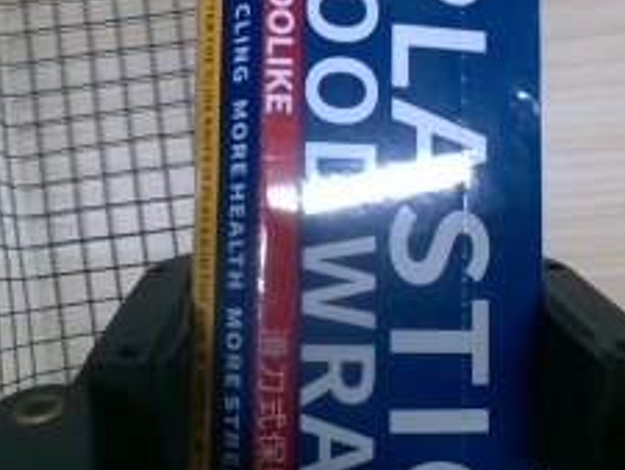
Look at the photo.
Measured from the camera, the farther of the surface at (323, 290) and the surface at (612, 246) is the surface at (612, 246).
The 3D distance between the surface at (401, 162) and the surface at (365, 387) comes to 32 mm.
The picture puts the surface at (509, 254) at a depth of 87 mm.
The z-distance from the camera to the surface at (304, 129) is 84 mm.
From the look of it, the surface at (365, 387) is 81 mm from the camera.
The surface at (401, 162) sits 86 mm from the camera.
